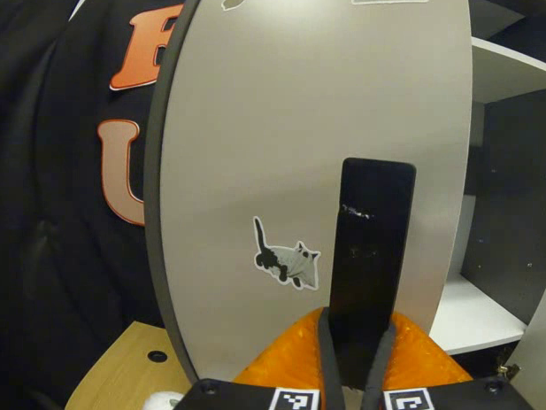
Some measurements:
> Less than 0.11 m from the camera: is that where pixel column 386, row 388 is? Reply YES or NO.
YES
> Quick one: depth of the black door handle at column 371, row 233 (metres)? Round it.
approx. 0.11 m
> Who's closer to the camera, pixel column 380, row 184 or pixel column 123, row 102?
pixel column 380, row 184
> Let me know the depth of pixel column 103, row 197. [metres] Round it.
approx. 0.20 m
> Give the 3D distance separating the black door handle at column 371, row 233 and pixel column 386, row 388. [metres] Round it.
approx. 0.07 m
